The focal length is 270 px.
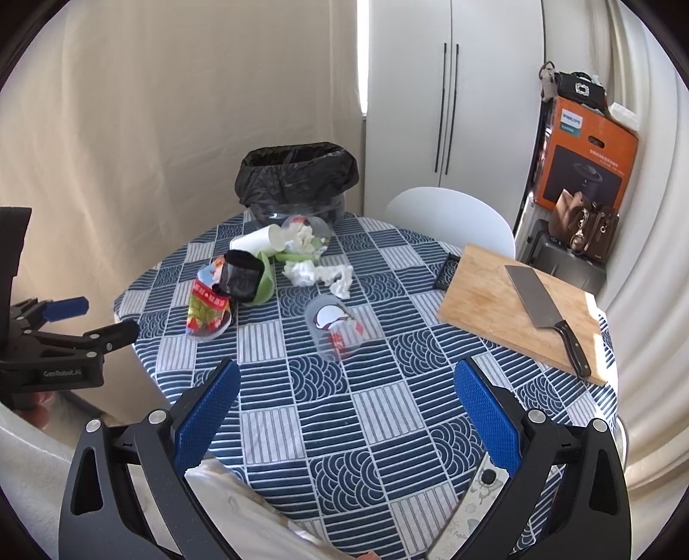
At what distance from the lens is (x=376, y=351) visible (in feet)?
1.21

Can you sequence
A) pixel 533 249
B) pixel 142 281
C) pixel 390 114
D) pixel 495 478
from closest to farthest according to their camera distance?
pixel 495 478
pixel 142 281
pixel 533 249
pixel 390 114

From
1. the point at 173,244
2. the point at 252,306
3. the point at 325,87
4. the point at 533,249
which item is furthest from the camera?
the point at 325,87

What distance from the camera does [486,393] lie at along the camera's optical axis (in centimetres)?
8.1

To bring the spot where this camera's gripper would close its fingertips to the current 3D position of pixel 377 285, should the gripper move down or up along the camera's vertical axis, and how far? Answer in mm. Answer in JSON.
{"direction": "up", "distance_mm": 38}

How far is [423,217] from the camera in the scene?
2.330 feet

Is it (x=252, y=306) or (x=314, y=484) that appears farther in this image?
(x=252, y=306)

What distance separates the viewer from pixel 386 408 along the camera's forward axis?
302 millimetres

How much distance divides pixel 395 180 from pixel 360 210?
0.36 metres

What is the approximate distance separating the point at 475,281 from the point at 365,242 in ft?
0.83

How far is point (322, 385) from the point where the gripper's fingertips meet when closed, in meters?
0.22

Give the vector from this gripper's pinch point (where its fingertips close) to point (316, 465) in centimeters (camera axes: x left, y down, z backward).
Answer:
(3.1, 16.4, -11.9)

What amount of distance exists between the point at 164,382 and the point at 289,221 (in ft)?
1.14

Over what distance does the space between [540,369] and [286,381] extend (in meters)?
0.39

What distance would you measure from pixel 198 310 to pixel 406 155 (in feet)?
4.72

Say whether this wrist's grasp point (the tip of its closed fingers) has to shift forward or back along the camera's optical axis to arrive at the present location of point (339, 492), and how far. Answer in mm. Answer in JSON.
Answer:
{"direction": "forward", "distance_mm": 93}

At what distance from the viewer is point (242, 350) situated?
0.37 m

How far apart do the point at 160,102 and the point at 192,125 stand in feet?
0.48

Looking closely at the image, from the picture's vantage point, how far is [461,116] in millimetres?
1080

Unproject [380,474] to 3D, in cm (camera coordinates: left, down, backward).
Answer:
(-4.1, 20.8, -23.7)

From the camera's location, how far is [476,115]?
1.03m

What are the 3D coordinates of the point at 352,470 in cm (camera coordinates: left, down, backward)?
(-1.1, 20.4, -24.3)

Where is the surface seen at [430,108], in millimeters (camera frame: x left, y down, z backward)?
(-471, -962, -1147)

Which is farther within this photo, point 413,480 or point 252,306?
point 252,306

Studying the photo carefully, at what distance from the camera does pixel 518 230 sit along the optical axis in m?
1.18

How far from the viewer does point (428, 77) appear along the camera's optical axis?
1.03m

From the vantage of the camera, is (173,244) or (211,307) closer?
(211,307)
